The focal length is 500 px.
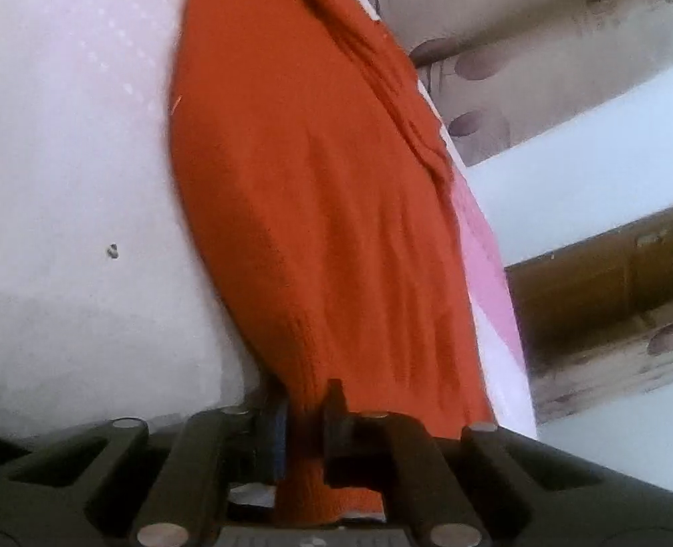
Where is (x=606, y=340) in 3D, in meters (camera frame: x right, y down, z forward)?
(0.902, 0.220, 1.472)

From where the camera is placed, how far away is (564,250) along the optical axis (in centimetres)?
121.3

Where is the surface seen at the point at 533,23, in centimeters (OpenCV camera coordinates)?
(30.2, -37.6, 64.2)

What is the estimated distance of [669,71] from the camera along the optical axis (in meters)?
0.697

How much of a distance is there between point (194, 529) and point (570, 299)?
1.586 m

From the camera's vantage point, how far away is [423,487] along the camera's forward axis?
0.073 meters

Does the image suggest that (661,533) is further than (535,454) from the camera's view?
No

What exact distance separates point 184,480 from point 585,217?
1.206m

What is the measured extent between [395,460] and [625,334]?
65.41 inches

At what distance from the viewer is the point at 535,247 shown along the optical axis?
1.201 m

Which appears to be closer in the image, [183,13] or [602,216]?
[183,13]

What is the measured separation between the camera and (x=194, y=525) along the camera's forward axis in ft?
0.198

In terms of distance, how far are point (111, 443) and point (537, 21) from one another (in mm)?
775

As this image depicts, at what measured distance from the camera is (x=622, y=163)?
0.919 m

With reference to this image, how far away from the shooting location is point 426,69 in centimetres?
72.7

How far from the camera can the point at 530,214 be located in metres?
1.081

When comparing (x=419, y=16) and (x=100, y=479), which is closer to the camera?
(x=100, y=479)

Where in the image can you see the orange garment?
(317, 174)
